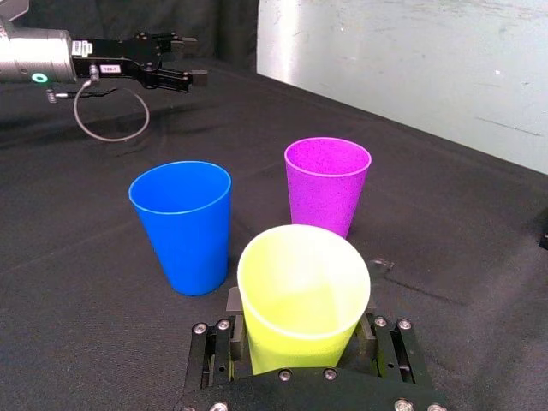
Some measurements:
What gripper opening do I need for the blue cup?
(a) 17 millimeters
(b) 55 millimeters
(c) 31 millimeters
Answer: (b)
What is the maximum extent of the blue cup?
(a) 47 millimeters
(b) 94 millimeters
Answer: (b)
